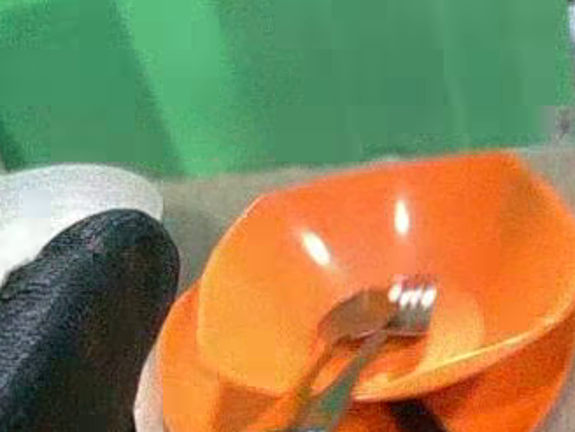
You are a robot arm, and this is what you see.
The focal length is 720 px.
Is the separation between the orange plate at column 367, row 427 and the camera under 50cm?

yes

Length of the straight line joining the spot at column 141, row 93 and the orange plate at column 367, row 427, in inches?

13.9in

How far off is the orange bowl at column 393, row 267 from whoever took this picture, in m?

0.381m

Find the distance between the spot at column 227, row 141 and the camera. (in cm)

57.1cm

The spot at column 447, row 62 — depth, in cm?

47.8cm

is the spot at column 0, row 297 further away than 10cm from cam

no

